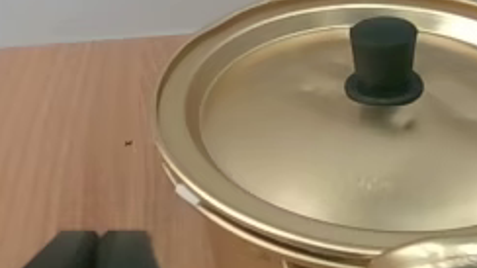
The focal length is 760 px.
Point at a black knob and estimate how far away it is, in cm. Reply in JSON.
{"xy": [388, 59], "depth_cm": 26.2}
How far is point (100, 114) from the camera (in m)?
0.421
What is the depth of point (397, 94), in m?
0.267
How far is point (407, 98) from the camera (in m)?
0.265
